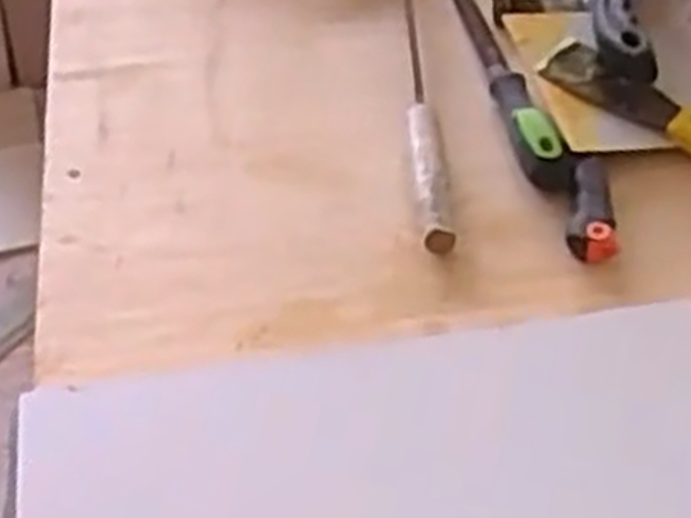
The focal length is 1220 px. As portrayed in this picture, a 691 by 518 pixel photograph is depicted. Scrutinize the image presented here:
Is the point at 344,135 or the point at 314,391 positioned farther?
the point at 344,135

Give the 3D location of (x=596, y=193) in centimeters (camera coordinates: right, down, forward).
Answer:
(15.0, -3.9, 72.1)

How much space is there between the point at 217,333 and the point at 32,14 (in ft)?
4.69

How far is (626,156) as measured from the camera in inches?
29.46

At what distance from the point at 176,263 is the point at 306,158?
11.3 cm

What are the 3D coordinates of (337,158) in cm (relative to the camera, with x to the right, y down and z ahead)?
(-0.5, -6.2, 76.3)

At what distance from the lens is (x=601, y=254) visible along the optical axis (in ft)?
2.26

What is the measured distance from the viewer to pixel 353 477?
597 millimetres

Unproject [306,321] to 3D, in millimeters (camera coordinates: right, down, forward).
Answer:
(-21, 34, 669)

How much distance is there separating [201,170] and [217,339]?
140 mm

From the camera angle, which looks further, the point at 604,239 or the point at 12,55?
the point at 12,55

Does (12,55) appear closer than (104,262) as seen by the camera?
No

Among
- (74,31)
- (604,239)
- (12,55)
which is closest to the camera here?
(604,239)

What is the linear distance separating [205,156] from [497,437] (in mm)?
286

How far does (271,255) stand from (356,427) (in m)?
0.14

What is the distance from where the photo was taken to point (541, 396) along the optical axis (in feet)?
1.96

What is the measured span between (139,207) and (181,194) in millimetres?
25

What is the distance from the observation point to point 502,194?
73.3cm

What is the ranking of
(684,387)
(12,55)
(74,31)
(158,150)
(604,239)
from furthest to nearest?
(12,55) → (74,31) → (158,150) → (604,239) → (684,387)

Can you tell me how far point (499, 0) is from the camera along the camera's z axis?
0.85 meters

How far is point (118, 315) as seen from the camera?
2.225ft

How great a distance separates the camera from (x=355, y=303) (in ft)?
2.23

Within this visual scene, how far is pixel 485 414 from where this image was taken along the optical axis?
23.66 inches
